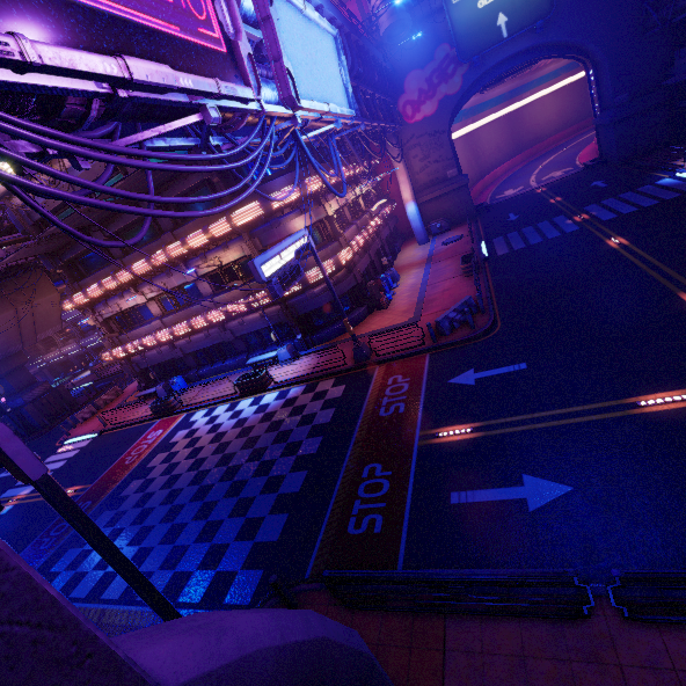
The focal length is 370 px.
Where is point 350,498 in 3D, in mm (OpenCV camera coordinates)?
(242, 4831, 11669)

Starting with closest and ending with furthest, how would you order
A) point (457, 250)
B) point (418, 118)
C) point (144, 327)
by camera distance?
point (144, 327), point (457, 250), point (418, 118)

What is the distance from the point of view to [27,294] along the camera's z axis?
3554 cm

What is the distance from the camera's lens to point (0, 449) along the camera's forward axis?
5439 millimetres

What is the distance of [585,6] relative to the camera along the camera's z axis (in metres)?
28.4

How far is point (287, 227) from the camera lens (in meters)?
21.5

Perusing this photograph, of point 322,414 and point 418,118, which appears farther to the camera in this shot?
point 418,118

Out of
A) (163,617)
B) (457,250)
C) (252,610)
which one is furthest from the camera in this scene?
(457,250)

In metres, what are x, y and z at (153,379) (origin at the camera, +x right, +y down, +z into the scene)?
(-15.59, 2.96, 30.79)

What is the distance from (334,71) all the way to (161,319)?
65.7 feet

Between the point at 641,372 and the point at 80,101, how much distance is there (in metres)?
14.8

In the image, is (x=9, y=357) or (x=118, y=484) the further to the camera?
(x=9, y=357)

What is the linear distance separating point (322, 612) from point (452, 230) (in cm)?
3518

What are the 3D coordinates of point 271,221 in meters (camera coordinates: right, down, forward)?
(-4.12, -7.05, 21.35)

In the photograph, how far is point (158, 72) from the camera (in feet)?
17.5

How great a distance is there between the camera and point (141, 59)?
16.9 feet

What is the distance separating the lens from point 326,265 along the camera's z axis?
73.1 feet

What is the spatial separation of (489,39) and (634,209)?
19.9 metres

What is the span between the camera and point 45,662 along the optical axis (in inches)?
75.5

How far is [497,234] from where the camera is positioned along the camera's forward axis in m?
29.6

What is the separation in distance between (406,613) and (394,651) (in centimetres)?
70

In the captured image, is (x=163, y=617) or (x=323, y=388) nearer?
(x=163, y=617)

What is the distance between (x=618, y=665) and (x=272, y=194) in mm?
21341
